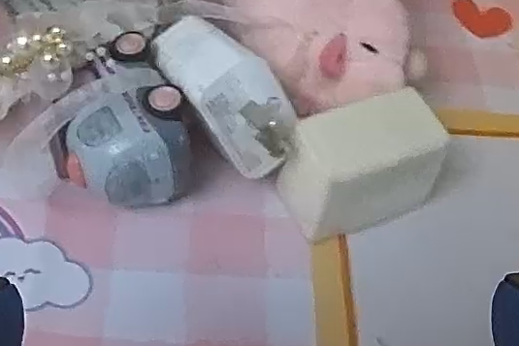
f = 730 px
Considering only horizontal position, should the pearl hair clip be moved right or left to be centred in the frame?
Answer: right
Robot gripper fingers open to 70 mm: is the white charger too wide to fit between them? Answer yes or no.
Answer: No
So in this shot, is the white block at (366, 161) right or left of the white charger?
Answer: right
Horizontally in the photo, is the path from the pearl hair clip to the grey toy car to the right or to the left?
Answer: right
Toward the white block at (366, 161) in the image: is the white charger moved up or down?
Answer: down
